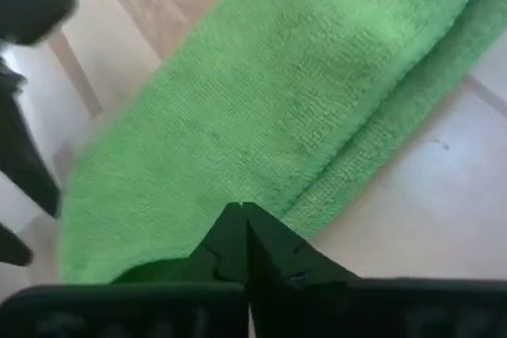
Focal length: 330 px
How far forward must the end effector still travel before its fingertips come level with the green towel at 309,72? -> Around 35 mm forward.
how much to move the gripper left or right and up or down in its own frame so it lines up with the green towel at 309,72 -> You'd move 29 mm to the right and 42 mm up.
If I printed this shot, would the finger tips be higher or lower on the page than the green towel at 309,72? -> In the shot, the finger tips appear lower than the green towel at 309,72.
